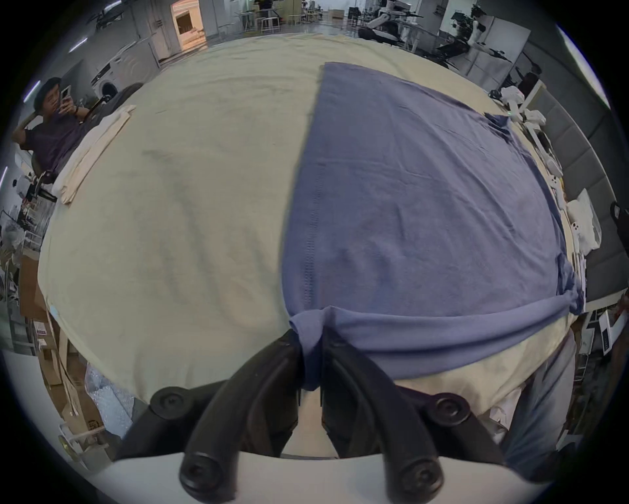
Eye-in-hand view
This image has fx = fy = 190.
Q: Estimate how far from the lens pixel x=333, y=231 is. I need it in inches.
A: 5.9
Q: At what distance from the camera does pixel x=339, y=168 appear? I need it in inches.
A: 6.5
Q: Work out how far pixel x=216, y=179 is from the camera's viewpoint. I need it in inches.
A: 5.4
Q: How far apart are pixel x=362, y=234 and pixel x=216, y=113 in real space, point to point? I need it in inches.
A: 8.9
Q: Pixel x=216, y=113 farther than pixel x=186, y=179 by? I need it in inches.
A: 1.2
Q: Give me the range from the camera to pixel x=362, y=234. I need it in inches.
A: 6.0
Q: What distance is pixel x=388, y=234 from the camera at? I need it in inches.
A: 6.3
